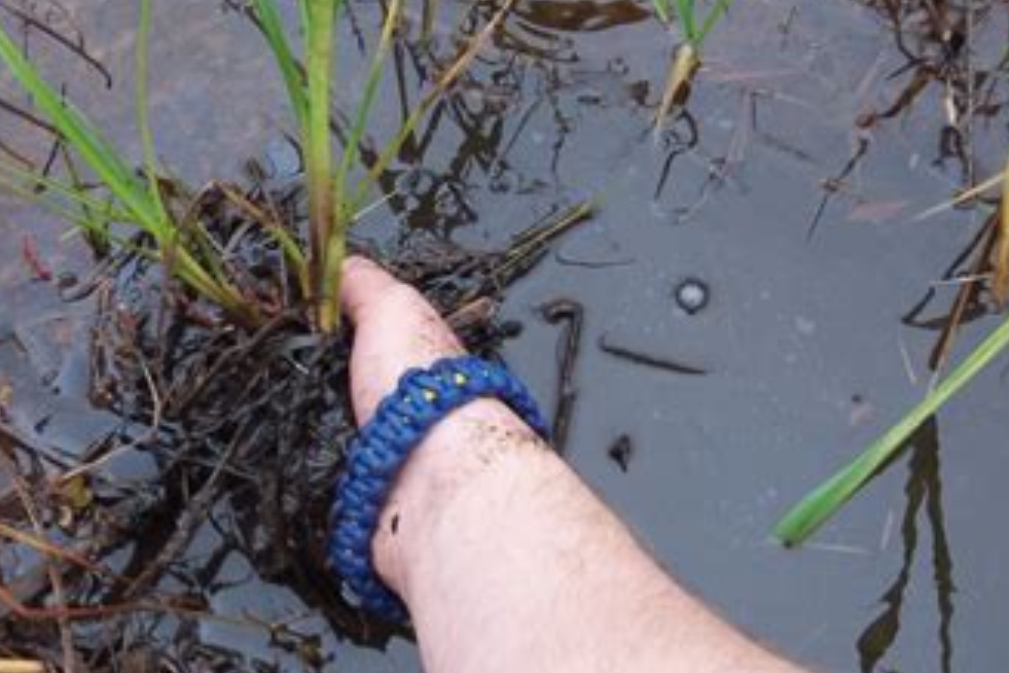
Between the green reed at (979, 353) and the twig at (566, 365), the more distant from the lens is the twig.
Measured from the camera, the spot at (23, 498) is 0.820 meters away.
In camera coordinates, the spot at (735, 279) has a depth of 0.873 meters.
